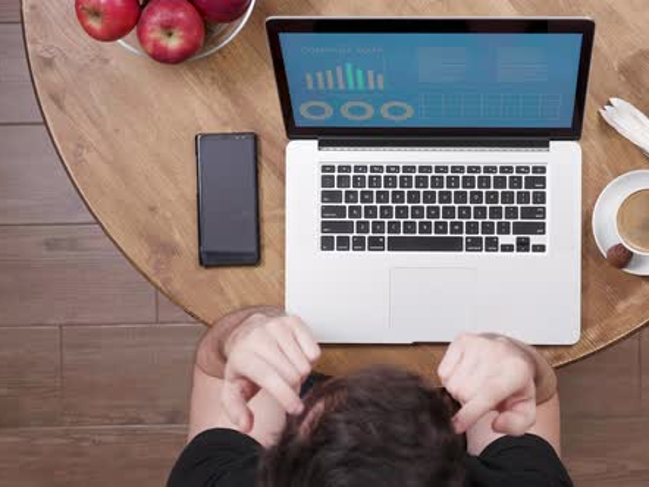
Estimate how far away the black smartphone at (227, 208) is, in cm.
114.0
